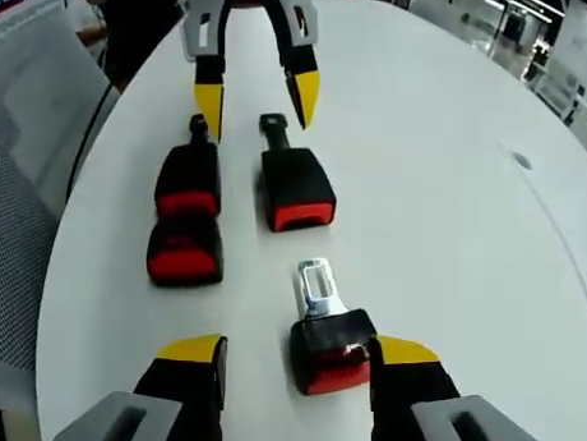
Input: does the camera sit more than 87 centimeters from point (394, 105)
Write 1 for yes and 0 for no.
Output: 0
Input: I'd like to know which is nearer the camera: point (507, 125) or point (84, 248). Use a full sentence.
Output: In the depth comparison of point (507, 125) and point (84, 248), the closer one is point (84, 248).
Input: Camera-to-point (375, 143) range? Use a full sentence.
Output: Judging by eye, point (375, 143) is 29 centimeters from the camera.
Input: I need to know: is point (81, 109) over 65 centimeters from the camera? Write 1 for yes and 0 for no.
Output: 0
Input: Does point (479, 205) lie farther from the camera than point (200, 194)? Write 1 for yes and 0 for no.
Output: 1
